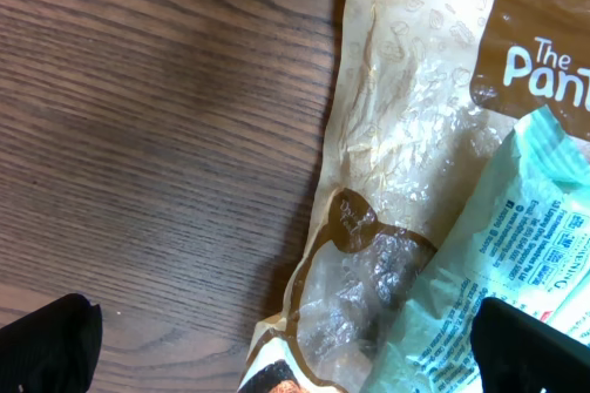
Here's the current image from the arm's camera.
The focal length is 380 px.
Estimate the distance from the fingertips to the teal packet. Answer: 6.9 cm.
